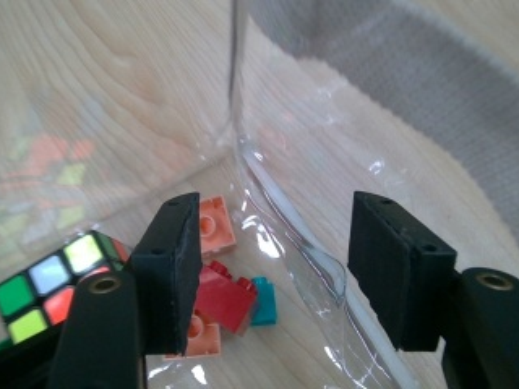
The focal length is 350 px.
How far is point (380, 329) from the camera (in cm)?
21.2
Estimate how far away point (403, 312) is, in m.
0.076
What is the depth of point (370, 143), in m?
0.251
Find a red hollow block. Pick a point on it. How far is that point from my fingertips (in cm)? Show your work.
Where the fingertips would meet: pixel (273, 221), depth ~ 11.2 cm
Red hollow block: pixel (226, 297), depth ~ 18.6 cm
Ahead = object depth - fingertip depth = 18.6 - 11.2 = 7.4 cm
Right of the fingertips ~ -1.9 cm
Down from the fingertips ~ 4.6 cm
Straight-line distance = sqrt(ahead**2 + right**2 + down**2) = sqrt(7.4**2 + (-1.9)**2 + 4.6**2) = 8.9 cm
